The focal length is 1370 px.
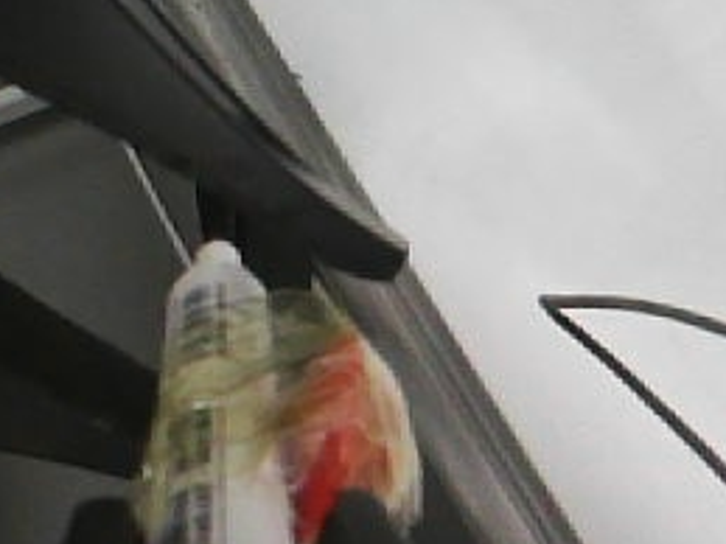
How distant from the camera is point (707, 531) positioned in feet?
0.870

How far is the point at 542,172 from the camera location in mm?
290

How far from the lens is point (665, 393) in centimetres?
27.1

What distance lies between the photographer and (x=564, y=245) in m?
0.286

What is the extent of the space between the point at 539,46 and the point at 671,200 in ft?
0.148

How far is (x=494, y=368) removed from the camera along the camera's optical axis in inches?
11.67

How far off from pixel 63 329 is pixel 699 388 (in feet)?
0.446

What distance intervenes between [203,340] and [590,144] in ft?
0.515

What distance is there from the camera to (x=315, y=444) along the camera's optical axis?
0.129 meters

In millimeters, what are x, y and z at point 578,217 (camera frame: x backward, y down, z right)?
(-285, -11, 44)

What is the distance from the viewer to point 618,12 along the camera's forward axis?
280 millimetres

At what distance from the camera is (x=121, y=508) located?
11.0 centimetres

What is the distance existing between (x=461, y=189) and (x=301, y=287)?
14.2cm

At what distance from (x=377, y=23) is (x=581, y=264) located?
79 millimetres

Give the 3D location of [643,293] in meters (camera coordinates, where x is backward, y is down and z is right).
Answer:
(-0.275, 0.004, 0.054)

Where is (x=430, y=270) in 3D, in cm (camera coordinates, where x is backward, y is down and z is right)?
(-30.8, 0.0, 1.5)

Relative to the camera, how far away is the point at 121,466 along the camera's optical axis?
17.9 centimetres
